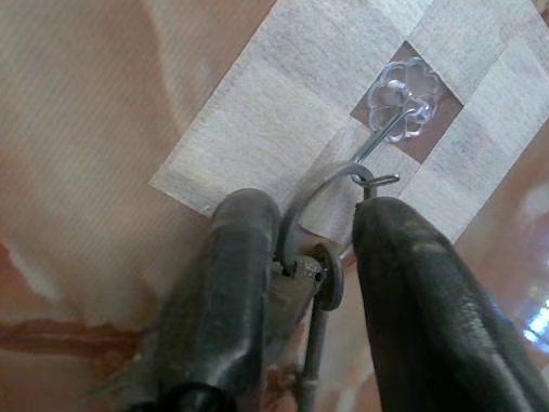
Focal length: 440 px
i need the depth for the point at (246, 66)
9.7cm or so.
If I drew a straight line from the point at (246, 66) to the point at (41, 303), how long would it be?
About 7.1cm.
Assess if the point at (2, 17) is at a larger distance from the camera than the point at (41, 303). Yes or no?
No
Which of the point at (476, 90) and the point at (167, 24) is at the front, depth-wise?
That's the point at (167, 24).
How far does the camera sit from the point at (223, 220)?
9.8cm, roughly.
